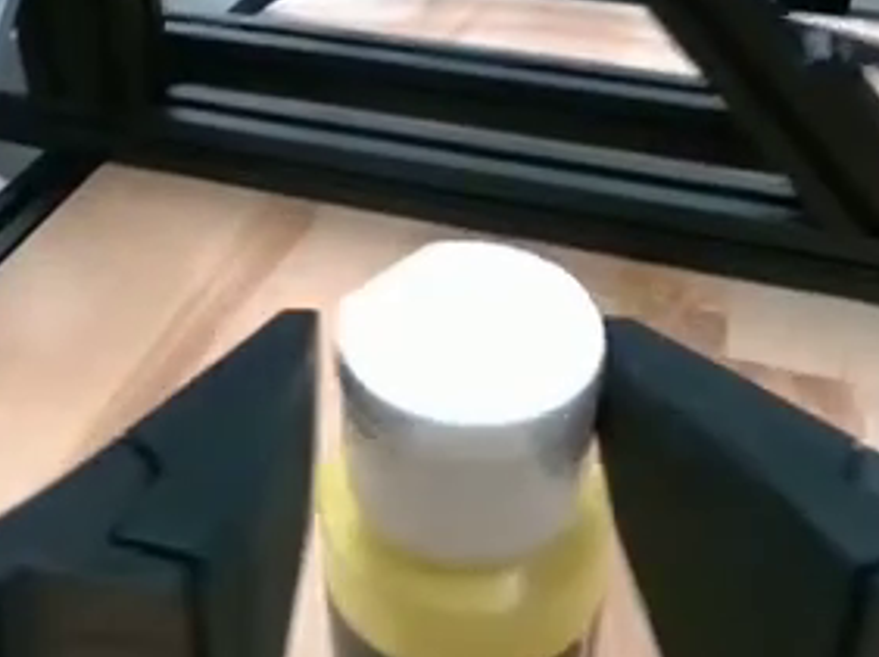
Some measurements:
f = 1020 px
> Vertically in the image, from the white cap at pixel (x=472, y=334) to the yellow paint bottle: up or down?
Down.
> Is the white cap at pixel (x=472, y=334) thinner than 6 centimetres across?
Yes.
